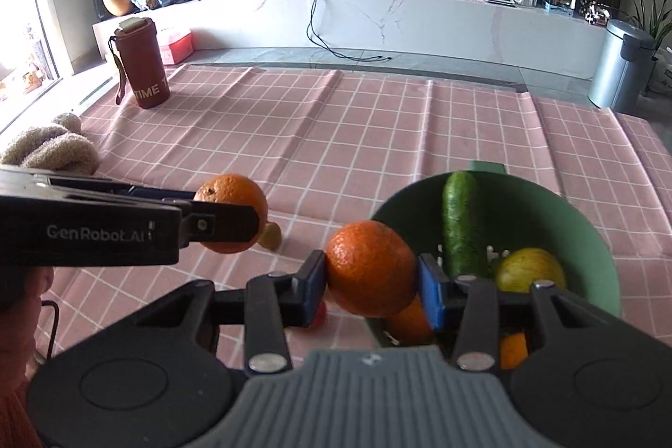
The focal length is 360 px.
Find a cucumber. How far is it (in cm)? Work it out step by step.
Pixel: (461, 202)
Opposite edges: (442, 225), (481, 223)
Span in the image = sqrt((481 - 442)^2 + (225 - 223)^2) = 39 px
Real span: about 3.0 cm
Depth = focal length * real span / span in the image = 360 * 3.0 / 39 = 27.7 cm
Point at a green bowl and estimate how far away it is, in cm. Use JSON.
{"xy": [524, 215], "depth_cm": 28.8}
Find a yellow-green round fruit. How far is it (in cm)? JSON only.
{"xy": [526, 266], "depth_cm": 24.0}
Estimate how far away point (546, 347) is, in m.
0.057
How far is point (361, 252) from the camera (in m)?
0.125
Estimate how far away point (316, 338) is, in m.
0.263
